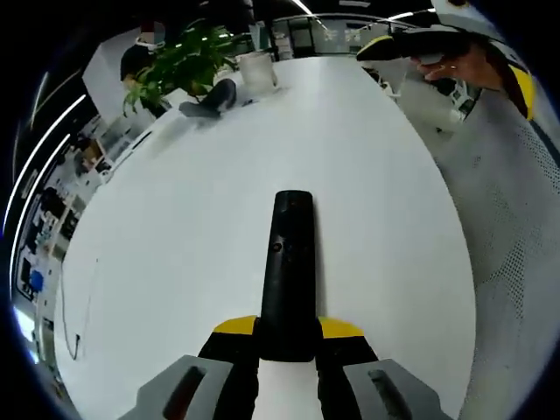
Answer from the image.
**Calculate the distance from the long black remote control at (286, 271) to the point at (170, 319). [centimeters] Tell me briefly.**
Somewhere around 14.4 centimetres.

**dist the point at (349, 210) to the point at (178, 336) (centimeters)? Tell me briefly.**
Straight line: 21.9 centimetres.

**Hey, which is nearer the camera, the point at (216, 300) or the long black remote control at (286, 271)? Tell me briefly.**
the long black remote control at (286, 271)

